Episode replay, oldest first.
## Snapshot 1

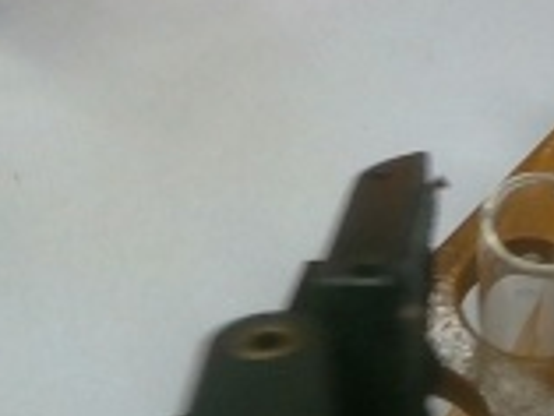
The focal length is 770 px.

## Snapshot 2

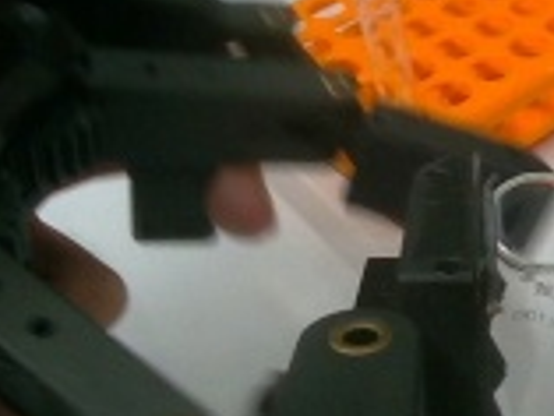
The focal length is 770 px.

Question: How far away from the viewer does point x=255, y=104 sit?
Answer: Around 14.4 cm.

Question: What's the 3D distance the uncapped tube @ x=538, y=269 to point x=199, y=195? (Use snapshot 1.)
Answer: It comes to 16.4 cm.

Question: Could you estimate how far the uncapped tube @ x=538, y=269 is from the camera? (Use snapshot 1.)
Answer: About 10.2 cm.

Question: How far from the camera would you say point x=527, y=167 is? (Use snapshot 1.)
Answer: 13.1 cm from the camera.

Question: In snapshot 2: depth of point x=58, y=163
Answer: 14.7 cm or so.

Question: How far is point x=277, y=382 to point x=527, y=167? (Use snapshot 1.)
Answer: 8.1 cm or so.

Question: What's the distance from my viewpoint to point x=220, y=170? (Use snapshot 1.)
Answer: Point x=220, y=170 sits about 26.0 cm away.

